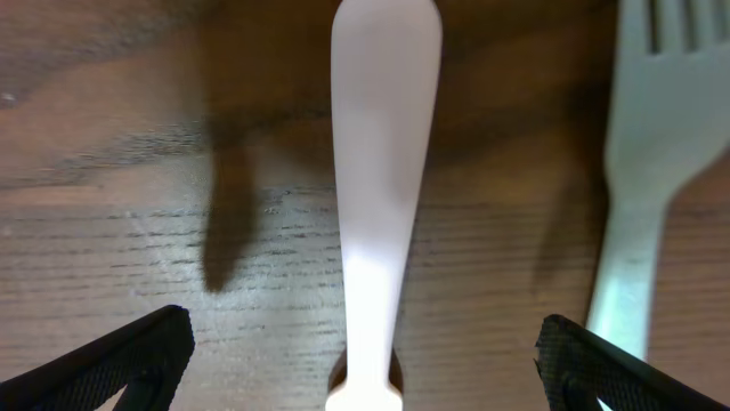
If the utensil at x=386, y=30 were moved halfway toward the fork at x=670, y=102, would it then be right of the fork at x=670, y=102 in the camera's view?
No
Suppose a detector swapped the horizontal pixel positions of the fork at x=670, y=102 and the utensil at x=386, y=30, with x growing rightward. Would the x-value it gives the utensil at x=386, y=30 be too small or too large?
Too large
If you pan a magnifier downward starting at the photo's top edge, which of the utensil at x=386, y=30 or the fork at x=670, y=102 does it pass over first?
The utensil
